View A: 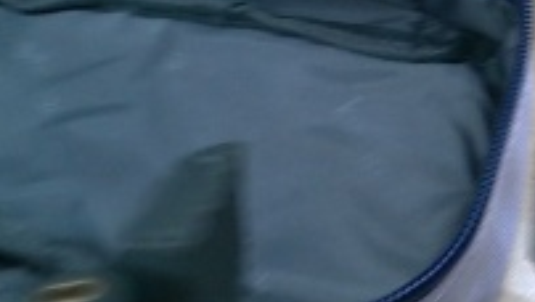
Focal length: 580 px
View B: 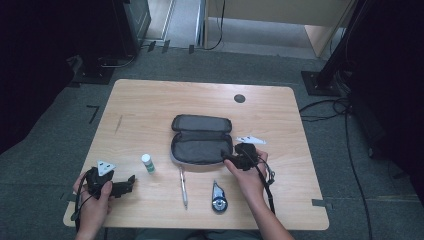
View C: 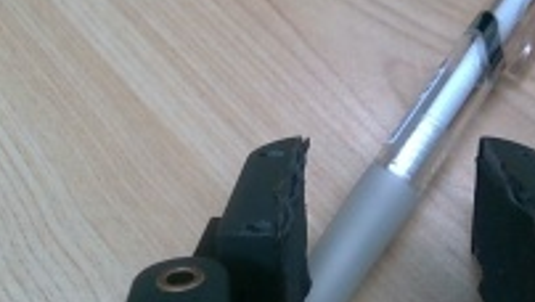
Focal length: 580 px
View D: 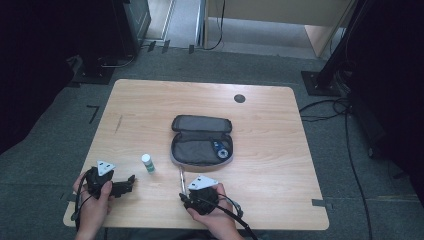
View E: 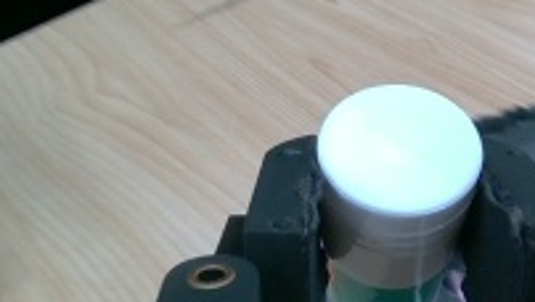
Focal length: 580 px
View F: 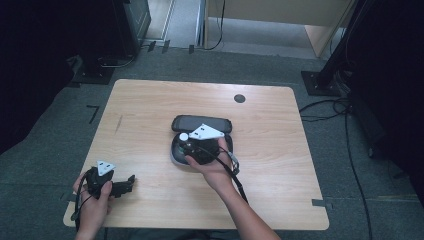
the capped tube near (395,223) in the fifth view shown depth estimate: 83mm
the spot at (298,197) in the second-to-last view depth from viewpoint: 83mm
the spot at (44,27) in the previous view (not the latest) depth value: 413mm
